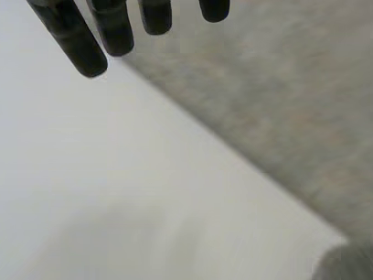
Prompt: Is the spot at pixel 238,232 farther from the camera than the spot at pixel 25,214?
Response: yes

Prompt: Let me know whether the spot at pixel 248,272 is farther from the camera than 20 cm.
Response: yes

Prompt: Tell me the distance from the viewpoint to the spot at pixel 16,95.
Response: 46.5 cm

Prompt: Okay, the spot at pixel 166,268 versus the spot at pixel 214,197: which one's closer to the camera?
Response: the spot at pixel 166,268

